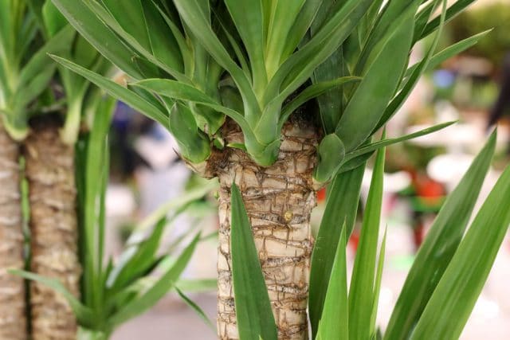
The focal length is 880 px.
(1) Distance from the green leaf near (332, 235) to the green leaf cluster near (139, 252)?
A. 16.0 inches
B. 31.6 inches
C. 8.1 inches
D. 4.1 inches
Solution: A.
(2) How far does the green leaf near (332, 235) lie from the point of view of this shot?
A. 63.8 inches
B. 29.9 inches
C. 14.0 inches
D. 136.0 inches
Solution: B.
